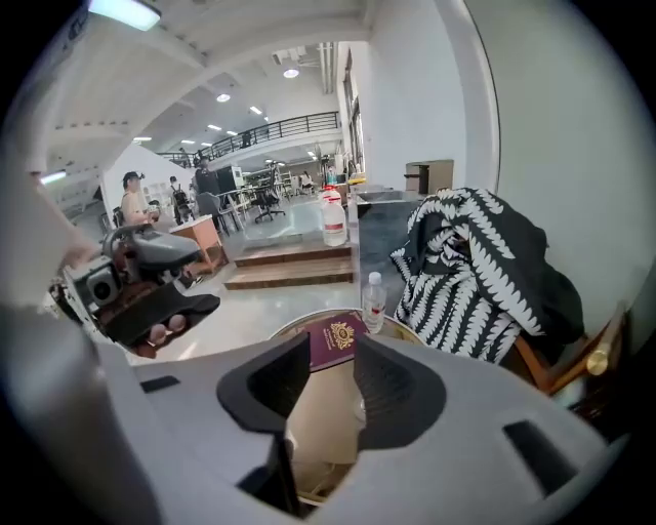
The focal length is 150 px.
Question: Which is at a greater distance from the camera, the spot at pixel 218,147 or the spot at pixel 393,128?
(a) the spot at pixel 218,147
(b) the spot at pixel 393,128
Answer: (a) the spot at pixel 218,147

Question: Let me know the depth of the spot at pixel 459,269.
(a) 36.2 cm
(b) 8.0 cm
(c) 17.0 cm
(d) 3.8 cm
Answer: (a) 36.2 cm

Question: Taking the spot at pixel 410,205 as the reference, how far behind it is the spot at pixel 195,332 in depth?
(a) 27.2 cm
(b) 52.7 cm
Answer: (b) 52.7 cm

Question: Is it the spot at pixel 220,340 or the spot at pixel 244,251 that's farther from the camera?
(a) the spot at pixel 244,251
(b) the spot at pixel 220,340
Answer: (a) the spot at pixel 244,251

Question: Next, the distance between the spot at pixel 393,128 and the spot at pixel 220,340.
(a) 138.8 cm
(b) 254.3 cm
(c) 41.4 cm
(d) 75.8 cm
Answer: (b) 254.3 cm

